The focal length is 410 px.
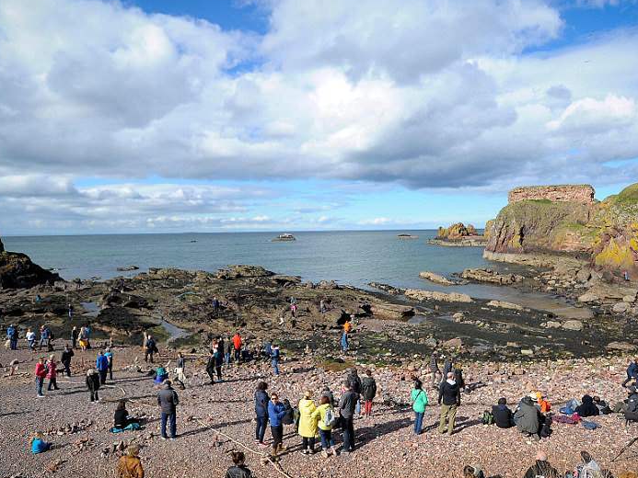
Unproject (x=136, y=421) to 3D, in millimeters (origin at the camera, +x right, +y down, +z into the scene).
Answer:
(-6165, 6193, 14390)

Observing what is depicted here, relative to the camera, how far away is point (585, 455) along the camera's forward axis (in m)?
9.25

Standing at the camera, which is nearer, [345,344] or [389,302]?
[345,344]

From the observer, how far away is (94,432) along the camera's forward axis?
542 inches

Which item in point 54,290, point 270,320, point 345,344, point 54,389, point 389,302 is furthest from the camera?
point 54,290

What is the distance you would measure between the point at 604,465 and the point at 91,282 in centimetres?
6458

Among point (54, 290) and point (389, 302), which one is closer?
point (389, 302)

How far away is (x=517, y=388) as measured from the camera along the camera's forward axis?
58.9 ft

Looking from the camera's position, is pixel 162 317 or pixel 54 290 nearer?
pixel 162 317

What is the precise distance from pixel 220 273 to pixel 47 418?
52974 millimetres

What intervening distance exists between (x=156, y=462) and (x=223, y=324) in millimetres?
23965

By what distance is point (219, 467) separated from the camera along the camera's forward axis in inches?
448

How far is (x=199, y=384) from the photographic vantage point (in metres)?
19.4

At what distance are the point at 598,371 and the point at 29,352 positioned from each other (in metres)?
32.6

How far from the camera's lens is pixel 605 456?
10809 mm

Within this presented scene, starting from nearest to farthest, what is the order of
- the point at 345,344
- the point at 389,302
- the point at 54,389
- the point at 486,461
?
1. the point at 486,461
2. the point at 54,389
3. the point at 345,344
4. the point at 389,302

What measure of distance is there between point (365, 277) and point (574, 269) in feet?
105

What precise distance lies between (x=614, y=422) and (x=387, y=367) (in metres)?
12.0

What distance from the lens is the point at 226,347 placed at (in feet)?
87.5

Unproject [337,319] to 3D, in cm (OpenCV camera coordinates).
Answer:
(162, 697, 3590)

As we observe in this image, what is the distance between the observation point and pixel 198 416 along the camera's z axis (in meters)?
15.1

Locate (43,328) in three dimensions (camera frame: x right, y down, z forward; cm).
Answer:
(-1828, 596, 2825)

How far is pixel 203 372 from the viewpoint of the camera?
21.5 metres
